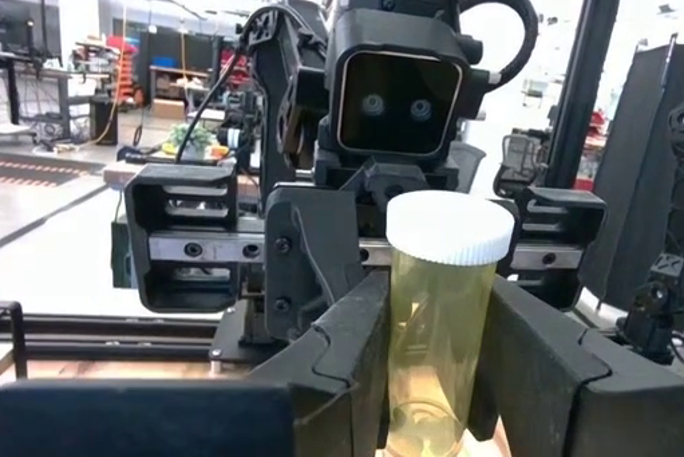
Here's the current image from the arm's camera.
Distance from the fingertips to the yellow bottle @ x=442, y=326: 1.9 cm.
